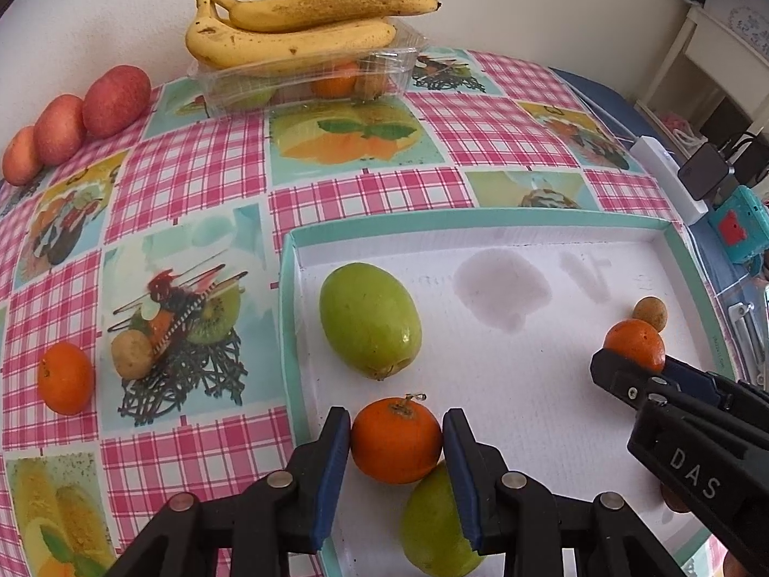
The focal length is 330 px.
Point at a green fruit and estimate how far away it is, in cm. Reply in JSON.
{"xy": [370, 320], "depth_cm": 12.3}
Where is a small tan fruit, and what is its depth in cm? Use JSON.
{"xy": [131, 347], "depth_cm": 12.2}
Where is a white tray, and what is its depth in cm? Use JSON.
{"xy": [523, 388], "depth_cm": 15.6}
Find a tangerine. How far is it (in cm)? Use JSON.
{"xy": [394, 433], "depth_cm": 10.9}
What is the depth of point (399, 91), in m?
0.235
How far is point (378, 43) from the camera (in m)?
0.189
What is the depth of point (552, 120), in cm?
26.3
